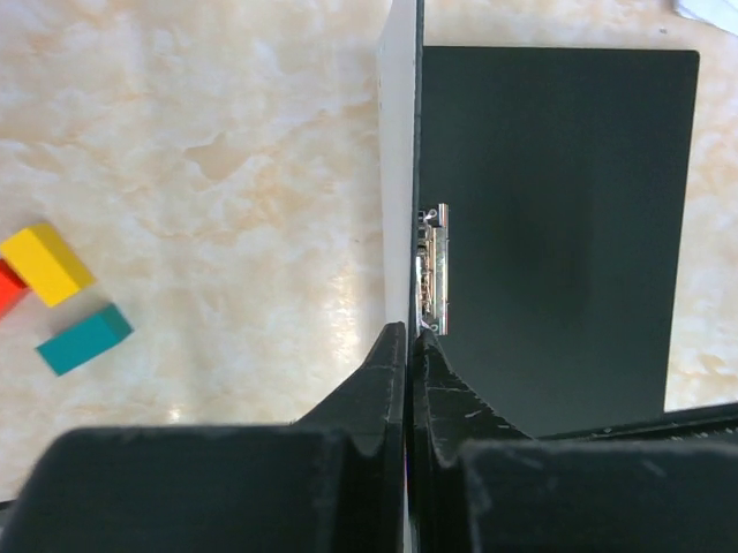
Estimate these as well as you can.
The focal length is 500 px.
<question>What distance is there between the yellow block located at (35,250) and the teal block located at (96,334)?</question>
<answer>2.6 inches</answer>
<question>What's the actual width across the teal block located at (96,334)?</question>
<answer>1.0 inches</answer>
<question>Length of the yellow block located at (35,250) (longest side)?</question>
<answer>2.0 inches</answer>
